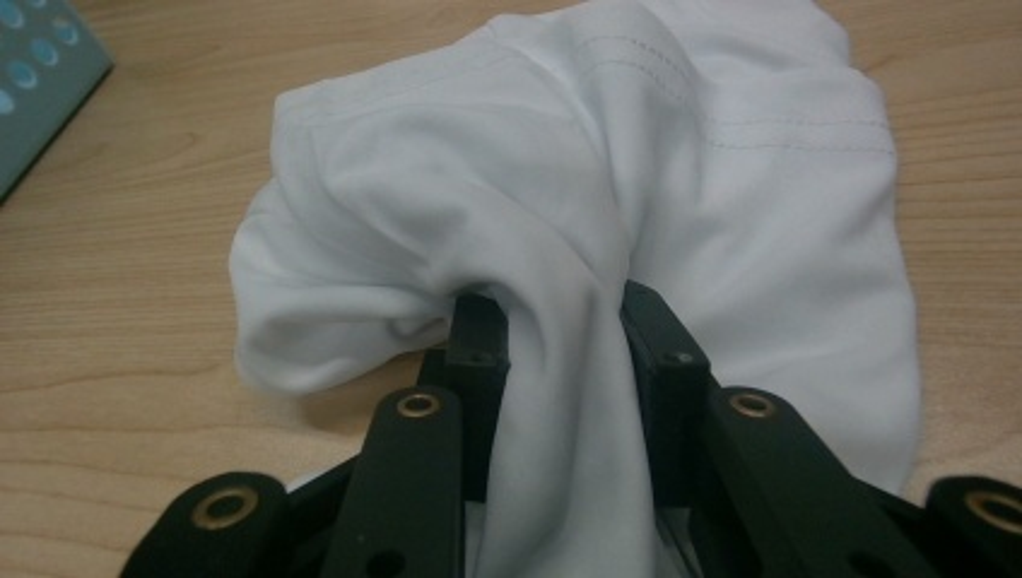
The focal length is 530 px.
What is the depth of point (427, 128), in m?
0.104
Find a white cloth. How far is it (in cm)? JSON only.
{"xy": [644, 140], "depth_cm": 10.6}
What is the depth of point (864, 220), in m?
0.099
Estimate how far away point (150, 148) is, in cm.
19.6
